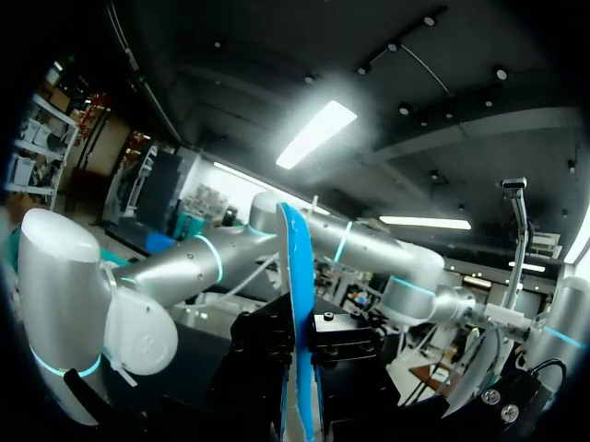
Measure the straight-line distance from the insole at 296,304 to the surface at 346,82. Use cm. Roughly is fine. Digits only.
252

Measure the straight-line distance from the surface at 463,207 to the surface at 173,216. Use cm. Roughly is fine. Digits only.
493

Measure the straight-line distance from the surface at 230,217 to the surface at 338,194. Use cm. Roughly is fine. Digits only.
281

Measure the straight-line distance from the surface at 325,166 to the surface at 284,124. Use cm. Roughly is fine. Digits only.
127

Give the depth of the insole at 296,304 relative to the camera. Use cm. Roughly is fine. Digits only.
9

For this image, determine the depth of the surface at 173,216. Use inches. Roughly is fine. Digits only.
68

